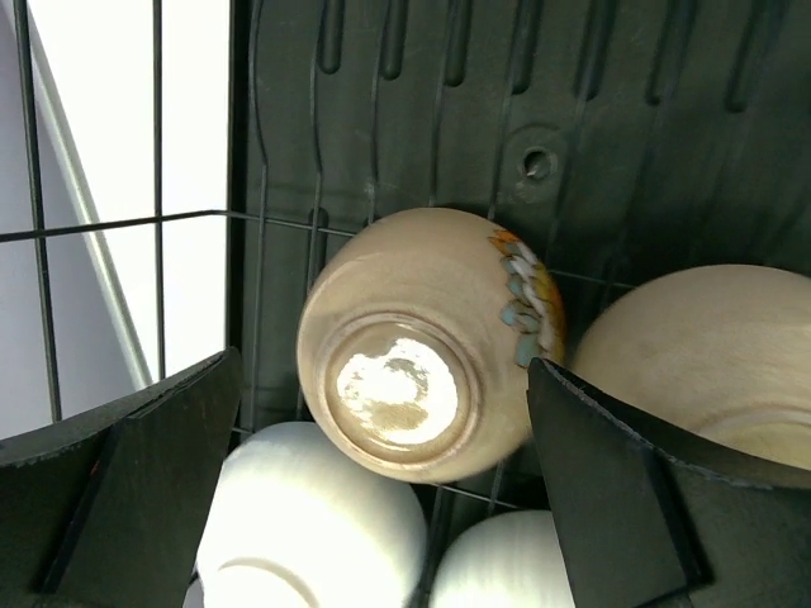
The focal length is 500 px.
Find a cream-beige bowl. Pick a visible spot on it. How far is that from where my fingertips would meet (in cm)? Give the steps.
Where the fingertips would meet: at (384, 366), depth ≈ 14.9 cm
Cream-beige bowl: at (418, 342), depth ≈ 16.1 cm
Ahead = object depth - fingertip depth = 16.1 - 14.9 = 1.2 cm
Right of the fingertips ≈ 1.1 cm
Down from the fingertips ≈ -0.6 cm
Straight-line distance = √(ahead² + right² + down²) = √(1.2² + 1.1² + (-0.6)²) = 1.7 cm
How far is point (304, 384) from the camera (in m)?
0.192
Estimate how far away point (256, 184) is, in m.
0.260
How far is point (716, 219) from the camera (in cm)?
21.0
